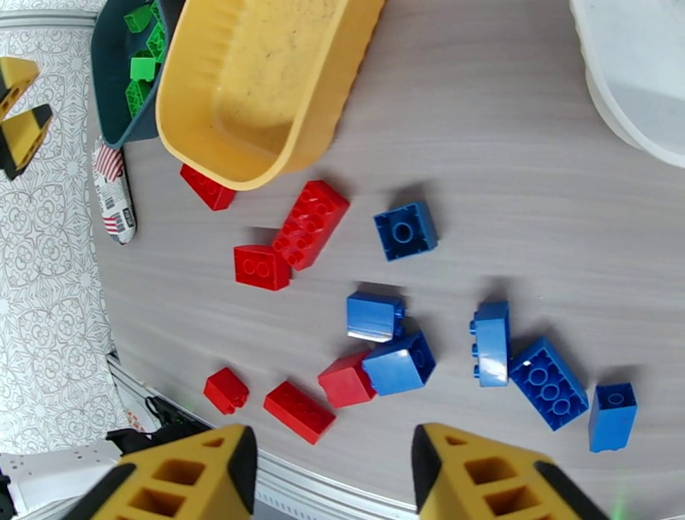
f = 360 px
<question>Please work out how wide the square blue brick near (374, 316) is. (in cm) Just the number.</question>
<answer>4.1</answer>
<question>Distance between the blue lego near (408, 233) and the square blue brick near (374, 316) please
(in cm) Just the number.</question>
<answer>6.6</answer>
<question>How far from the camera would you say the square blue brick near (374, 316) is? (in cm) Just the number.</question>
<answer>25.8</answer>
